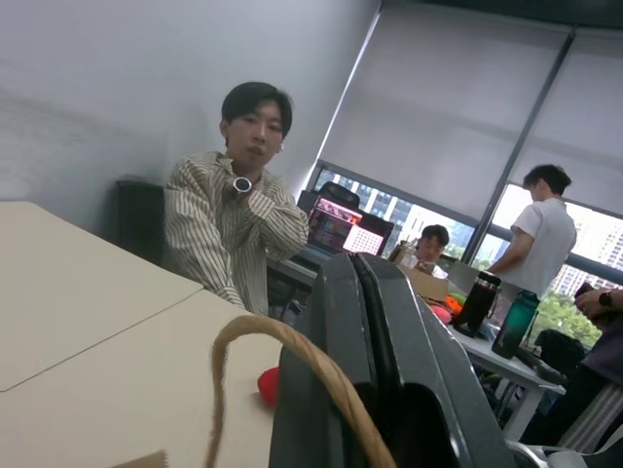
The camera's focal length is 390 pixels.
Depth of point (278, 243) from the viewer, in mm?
It's roughly 1077 millimetres from the lens.

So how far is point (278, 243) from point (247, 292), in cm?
~16.8 centimetres

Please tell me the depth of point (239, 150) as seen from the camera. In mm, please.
1045 millimetres, roughly.

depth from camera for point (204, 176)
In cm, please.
Approximately 98.9 centimetres.

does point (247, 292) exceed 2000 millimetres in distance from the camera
No

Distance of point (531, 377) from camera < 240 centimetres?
Yes

